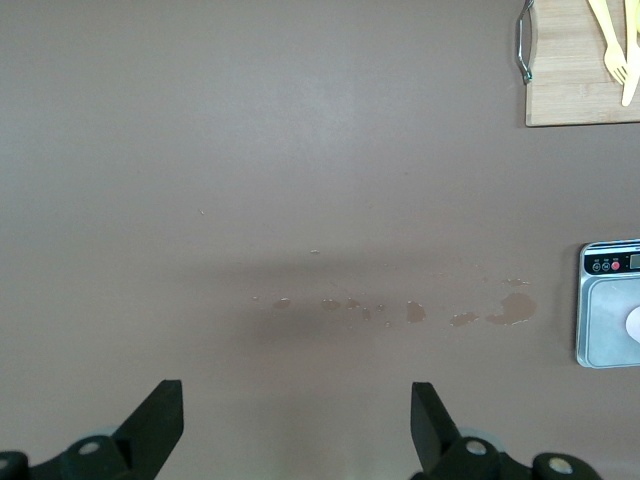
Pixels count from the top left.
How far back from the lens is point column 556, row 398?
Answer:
643mm
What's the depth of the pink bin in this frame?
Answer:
No pink bin in view
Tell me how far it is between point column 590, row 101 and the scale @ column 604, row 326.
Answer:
335mm
